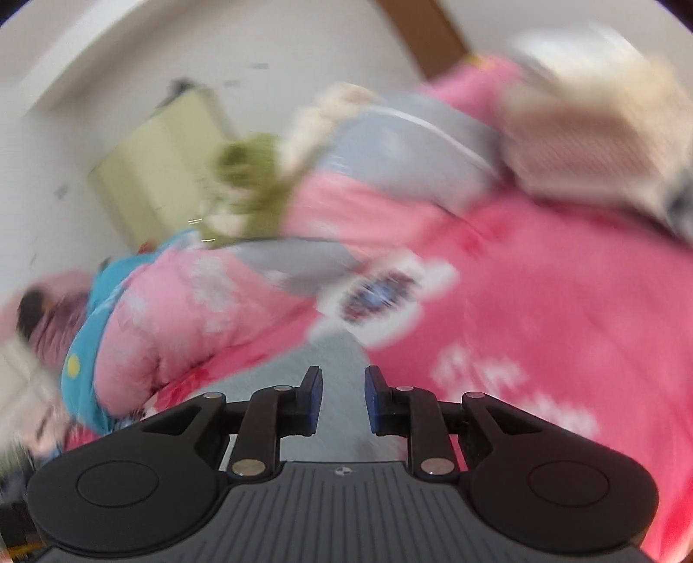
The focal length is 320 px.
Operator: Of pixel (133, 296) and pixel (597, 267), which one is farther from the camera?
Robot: pixel (133, 296)
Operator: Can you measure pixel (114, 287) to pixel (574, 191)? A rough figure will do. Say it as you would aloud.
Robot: one thousand seventy-nine millimetres
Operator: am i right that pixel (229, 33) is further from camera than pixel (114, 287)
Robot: yes
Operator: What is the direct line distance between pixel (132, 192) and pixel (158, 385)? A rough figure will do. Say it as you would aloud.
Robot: one thousand nine hundred sixty-six millimetres
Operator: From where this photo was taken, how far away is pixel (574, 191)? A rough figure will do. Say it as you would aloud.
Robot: three hundred fifty-two millimetres
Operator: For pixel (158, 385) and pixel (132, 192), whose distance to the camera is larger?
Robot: pixel (132, 192)
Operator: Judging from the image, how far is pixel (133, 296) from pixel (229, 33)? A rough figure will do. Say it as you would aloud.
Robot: two thousand six hundred ten millimetres
